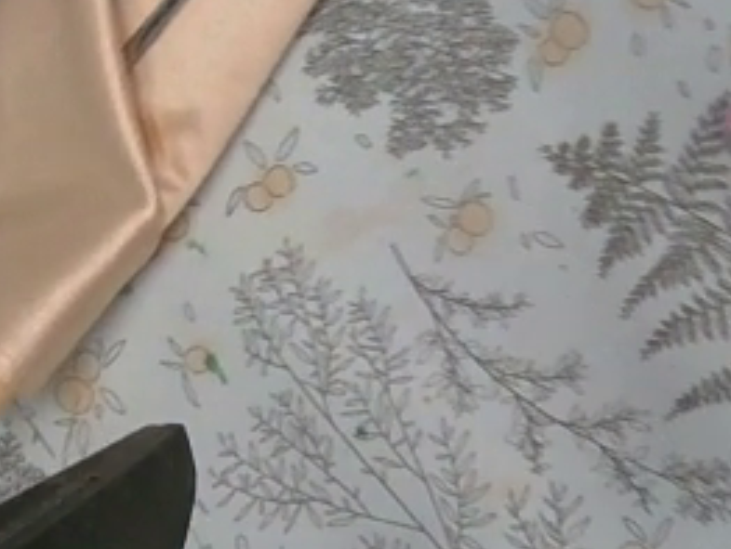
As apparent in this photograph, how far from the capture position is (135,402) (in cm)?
34.2

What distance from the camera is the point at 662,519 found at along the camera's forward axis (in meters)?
0.29

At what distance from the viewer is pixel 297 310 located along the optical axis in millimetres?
328

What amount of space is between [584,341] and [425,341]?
0.150 ft

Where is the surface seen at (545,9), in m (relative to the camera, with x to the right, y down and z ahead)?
(0.052, -0.076, 0.313)

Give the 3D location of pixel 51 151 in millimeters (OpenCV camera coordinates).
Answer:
(-89, -35, 328)

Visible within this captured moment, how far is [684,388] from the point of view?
29.1 centimetres

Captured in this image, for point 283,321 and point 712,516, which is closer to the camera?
point 712,516

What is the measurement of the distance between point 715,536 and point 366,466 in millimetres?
100

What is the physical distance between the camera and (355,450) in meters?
0.32

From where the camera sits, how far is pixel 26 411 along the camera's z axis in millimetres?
353

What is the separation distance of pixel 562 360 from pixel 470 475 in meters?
0.04

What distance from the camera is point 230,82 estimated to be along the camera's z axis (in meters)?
0.32

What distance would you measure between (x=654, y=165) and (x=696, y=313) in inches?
1.69

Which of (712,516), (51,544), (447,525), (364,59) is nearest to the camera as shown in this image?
(51,544)

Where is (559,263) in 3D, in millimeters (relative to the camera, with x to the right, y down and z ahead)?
(55, -3, 305)

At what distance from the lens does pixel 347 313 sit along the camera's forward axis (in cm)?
32.4

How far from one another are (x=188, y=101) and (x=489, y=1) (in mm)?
91

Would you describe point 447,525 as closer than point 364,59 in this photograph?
Yes

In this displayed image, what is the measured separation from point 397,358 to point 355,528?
0.05 meters

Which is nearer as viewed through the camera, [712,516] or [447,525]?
[712,516]

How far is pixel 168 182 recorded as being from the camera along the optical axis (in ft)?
1.07

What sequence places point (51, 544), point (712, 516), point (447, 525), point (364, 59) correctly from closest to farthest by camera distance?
point (51, 544)
point (712, 516)
point (447, 525)
point (364, 59)
